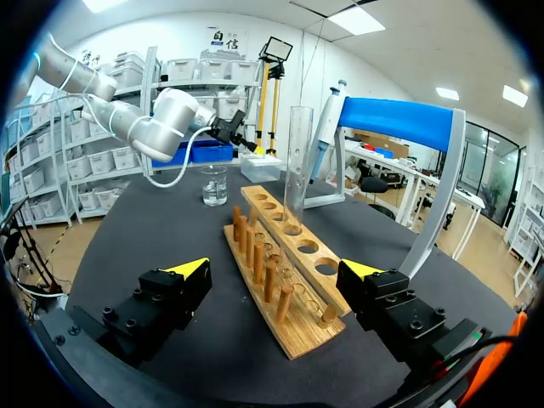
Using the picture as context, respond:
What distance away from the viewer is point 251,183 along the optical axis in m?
0.564

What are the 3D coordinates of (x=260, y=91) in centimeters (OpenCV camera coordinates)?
(-15.3, -107.8, 157.4)

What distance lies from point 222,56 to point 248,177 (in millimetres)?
2135

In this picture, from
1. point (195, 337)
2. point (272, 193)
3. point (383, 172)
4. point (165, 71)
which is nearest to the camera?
point (195, 337)

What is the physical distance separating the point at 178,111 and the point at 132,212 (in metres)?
0.265

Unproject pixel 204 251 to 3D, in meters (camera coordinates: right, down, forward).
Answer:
(-0.115, 0.085, 0.265)

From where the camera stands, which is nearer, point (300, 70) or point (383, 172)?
point (300, 70)

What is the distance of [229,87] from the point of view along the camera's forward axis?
165.6cm

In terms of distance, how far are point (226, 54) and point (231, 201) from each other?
2.297 metres

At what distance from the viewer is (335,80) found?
251.0 cm

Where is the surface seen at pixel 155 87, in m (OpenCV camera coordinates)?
(-1.130, -1.043, 1.150)

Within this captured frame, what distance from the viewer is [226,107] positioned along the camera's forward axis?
1531 mm

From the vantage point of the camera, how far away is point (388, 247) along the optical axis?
0.293m

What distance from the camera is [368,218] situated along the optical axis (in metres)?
0.399

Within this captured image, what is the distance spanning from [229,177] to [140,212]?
1.070 ft

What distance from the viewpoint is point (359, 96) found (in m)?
2.853

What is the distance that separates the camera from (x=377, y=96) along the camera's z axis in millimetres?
3048

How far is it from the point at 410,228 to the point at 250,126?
96.80 inches

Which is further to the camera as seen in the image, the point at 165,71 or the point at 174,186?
the point at 165,71

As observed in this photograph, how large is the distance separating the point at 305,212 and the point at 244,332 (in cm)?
30.5

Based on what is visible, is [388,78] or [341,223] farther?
[388,78]

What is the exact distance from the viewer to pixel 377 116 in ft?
0.814

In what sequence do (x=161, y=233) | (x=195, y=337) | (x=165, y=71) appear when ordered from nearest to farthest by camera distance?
(x=195, y=337) < (x=161, y=233) < (x=165, y=71)
